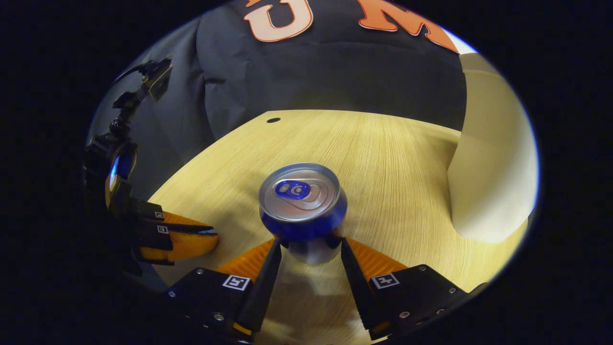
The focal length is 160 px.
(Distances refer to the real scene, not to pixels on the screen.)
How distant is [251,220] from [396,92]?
22.64 inches

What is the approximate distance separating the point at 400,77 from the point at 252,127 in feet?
1.85

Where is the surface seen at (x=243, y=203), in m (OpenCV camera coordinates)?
(-0.106, 0.050, 0.237)

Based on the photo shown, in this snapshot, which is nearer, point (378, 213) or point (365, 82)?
point (378, 213)

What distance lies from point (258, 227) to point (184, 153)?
1.929ft

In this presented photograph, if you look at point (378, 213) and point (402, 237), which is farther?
point (378, 213)

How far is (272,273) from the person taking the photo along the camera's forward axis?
9.8cm

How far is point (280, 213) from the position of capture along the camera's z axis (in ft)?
0.31

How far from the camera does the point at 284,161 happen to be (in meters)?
0.32

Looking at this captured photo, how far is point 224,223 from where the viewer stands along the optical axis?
0.21 meters

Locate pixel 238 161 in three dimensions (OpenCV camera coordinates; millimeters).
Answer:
(-166, -43, 344)

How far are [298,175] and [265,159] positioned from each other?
0.799ft

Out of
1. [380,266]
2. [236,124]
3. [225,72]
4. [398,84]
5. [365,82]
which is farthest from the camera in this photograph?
[236,124]

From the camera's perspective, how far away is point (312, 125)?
457mm

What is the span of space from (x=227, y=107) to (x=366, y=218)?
0.73 meters

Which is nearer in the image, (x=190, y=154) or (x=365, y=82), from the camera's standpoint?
(x=365, y=82)

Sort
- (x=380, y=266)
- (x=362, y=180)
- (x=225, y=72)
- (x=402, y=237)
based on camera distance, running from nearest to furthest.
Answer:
1. (x=380, y=266)
2. (x=402, y=237)
3. (x=362, y=180)
4. (x=225, y=72)

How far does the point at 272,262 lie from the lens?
0.10m

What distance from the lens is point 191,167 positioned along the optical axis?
0.37 meters

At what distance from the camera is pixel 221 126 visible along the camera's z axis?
59.5 cm

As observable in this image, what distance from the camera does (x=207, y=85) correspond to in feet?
1.48

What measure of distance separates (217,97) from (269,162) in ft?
1.75

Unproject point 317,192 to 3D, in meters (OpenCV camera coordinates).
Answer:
(0.007, 0.011, 0.100)
